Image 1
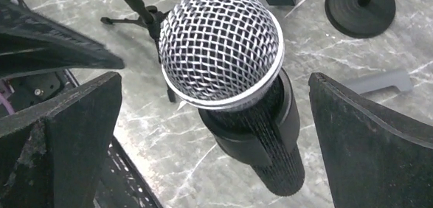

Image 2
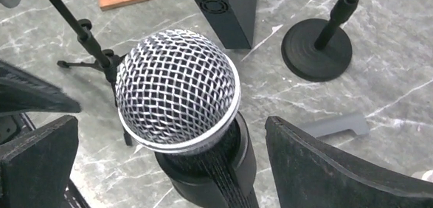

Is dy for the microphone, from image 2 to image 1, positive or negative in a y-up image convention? positive
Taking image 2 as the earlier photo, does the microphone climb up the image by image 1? yes
